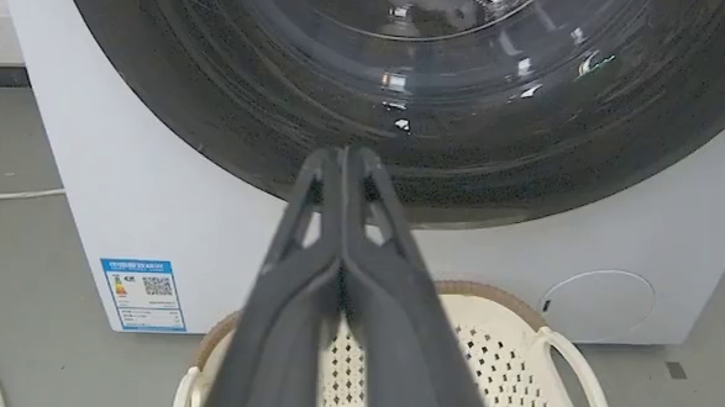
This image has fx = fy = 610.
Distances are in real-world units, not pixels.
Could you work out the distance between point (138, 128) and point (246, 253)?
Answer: 0.160 m
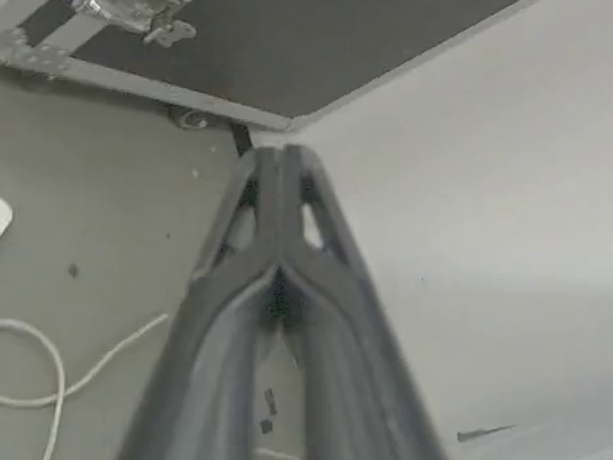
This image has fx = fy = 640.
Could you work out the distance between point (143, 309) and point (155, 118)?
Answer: 0.398 m
